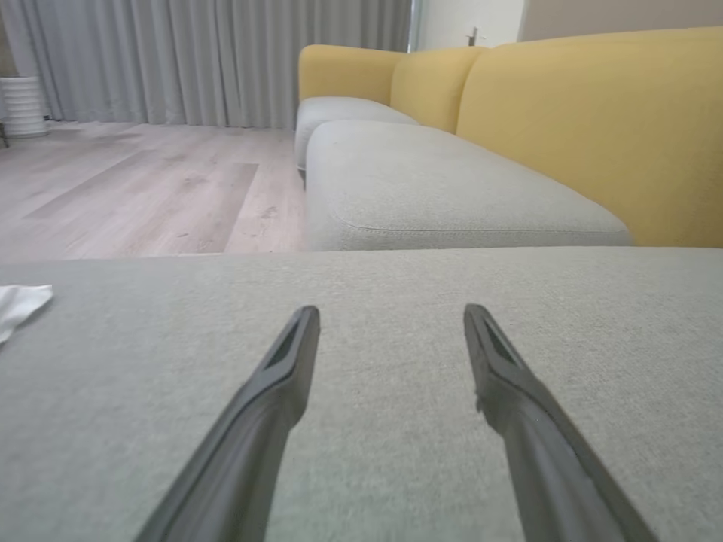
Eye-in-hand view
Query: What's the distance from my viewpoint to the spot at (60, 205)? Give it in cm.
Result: 146.0 cm
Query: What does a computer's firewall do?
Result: Filters network traffic
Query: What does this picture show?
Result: It shows a gripper's two dark fingers over a grey cushioned surface, with a yellow and grey sofa behind.
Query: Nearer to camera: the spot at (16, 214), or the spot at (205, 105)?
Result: The spot at (16, 214)
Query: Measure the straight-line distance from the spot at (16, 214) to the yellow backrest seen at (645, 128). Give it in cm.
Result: 190.6 cm
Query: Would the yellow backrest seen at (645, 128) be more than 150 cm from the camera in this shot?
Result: Nope
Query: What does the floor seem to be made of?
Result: Wood or wood-look planks
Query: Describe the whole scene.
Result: A gripper with two dark fingers points across a grey fabric surface, with a bit of white material at the left edge. Beyond it, a sofa with light grey seats and yellow backs runs along the right side. A pale plank floor, grey curtains and a white ribbed object are in the background.
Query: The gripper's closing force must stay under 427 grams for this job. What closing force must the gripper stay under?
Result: It must stay under 427 grams.
